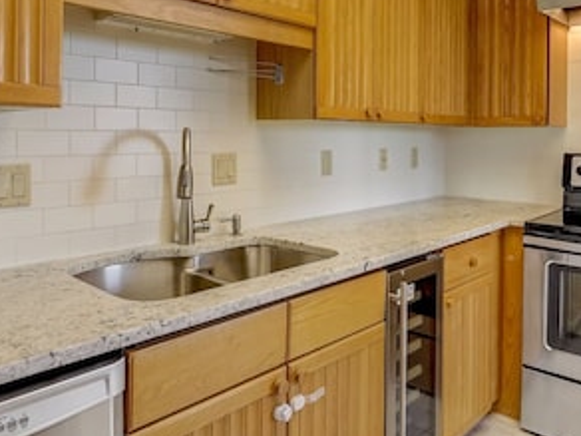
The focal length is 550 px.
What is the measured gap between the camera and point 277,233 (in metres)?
2.10

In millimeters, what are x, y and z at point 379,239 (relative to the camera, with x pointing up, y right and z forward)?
(-65, 310, 1993)

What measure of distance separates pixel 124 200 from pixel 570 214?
2.04 meters

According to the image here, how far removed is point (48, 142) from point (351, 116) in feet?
3.71

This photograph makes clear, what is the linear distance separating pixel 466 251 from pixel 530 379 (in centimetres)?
71

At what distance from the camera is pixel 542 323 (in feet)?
8.00

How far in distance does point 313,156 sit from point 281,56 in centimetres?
55

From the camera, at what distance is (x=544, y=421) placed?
251cm

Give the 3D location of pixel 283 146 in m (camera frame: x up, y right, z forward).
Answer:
(0.31, -0.03, 2.30)

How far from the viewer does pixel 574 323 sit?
239 centimetres

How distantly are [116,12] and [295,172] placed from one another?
45.3 inches

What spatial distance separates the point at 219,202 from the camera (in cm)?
207

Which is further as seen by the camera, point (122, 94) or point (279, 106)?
point (279, 106)

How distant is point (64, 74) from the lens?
1565 mm

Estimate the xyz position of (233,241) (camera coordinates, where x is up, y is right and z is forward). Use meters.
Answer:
(-0.07, -0.21, 1.98)

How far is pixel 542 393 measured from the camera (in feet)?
8.20

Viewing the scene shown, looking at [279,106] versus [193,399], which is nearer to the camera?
[193,399]

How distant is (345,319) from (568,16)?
6.81 ft

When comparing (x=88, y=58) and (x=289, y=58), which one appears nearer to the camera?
(x=88, y=58)

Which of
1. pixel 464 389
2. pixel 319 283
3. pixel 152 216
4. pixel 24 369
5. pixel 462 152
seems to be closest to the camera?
pixel 24 369

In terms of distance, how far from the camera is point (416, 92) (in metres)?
2.52

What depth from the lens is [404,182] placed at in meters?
3.05

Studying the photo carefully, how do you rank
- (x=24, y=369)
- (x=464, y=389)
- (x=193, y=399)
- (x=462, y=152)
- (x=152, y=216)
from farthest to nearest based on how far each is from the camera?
(x=462, y=152) > (x=464, y=389) > (x=152, y=216) > (x=193, y=399) > (x=24, y=369)
